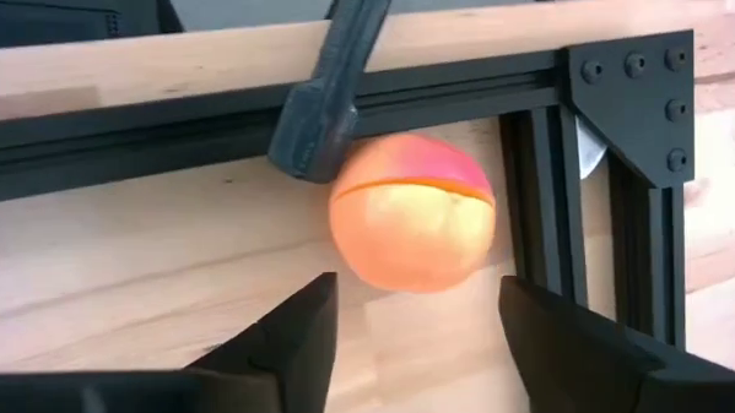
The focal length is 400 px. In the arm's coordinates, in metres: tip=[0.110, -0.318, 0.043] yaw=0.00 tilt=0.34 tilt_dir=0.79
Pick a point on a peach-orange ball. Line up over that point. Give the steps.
Peach-orange ball: at (412, 229)
Spot straight below the gripper: (403, 282)
Offset right in the picture ≈ 0.001 m
Offset up in the picture ≈ 0.016 m
Picture right, in the arm's axes = (cos(yaw), sin(yaw)) = (cos(0.00), sin(0.00)) = (1.000, 0.000)
Picture up, in the arm's axes = (-sin(yaw), cos(yaw)) = (0.000, 1.000)
Move = offset right × picture right + offset up × picture up = 0.001 × (1.000, 0.000) + 0.016 × (0.000, 1.000) = (0.001, 0.016) m
New position = tip + move = (0.110, -0.318) + (0.001, 0.016) = (0.111, -0.302) m
Length of the move = √(0.001² + 0.016²) = 0.016 m
Lined up already (within 0.02 m)? 0.016 < 0.02, so yes
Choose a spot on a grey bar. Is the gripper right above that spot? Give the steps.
Grey bar: at (320, 117)
Spot straight below the gripper: (403, 282)
Offset right in the picture ≈ -0.023 m
Offset up in the picture ≈ 0.048 m
Picture right, in the arm's axes = (cos(yaw), sin(yaw)) = (cos(0.00), sin(0.00)) = (1.000, 0.000)
Picture up, in the arm's axes = (-sin(yaw), cos(yaw)) = (0.000, 1.000)
Move = offset right × picture right + offset up × picture up = -0.023 × (1.000, 0.000) + 0.048 × (0.000, 1.000) = (-0.023, 0.048) m
New position = tip + move = (0.110, -0.318) + (-0.023, 0.048) = (0.087, -0.270) m
Length of the move = √((-0.023)² + 0.048²) = 0.053 m
Lined up (within 0.02 m)? 0.053 ≥ 0.02, so no
